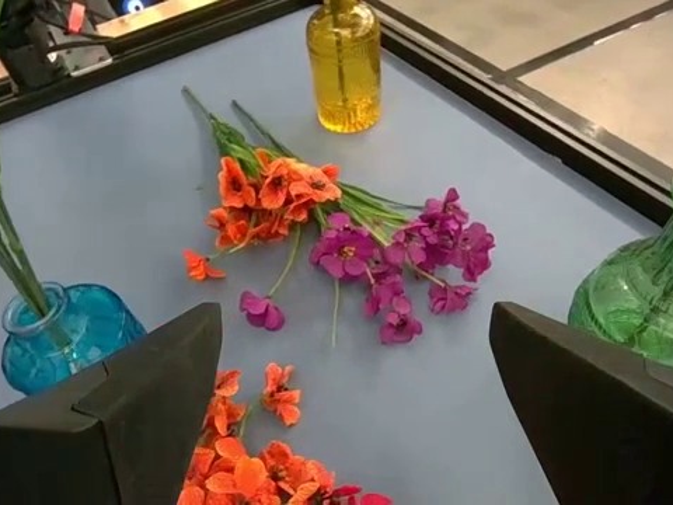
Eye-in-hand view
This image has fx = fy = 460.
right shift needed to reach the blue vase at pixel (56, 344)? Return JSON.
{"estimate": false}
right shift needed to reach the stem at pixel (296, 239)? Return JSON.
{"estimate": false}
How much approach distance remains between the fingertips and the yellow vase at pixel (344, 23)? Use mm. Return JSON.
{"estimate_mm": 318}
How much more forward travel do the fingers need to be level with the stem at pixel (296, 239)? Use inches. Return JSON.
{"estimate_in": 9.4}
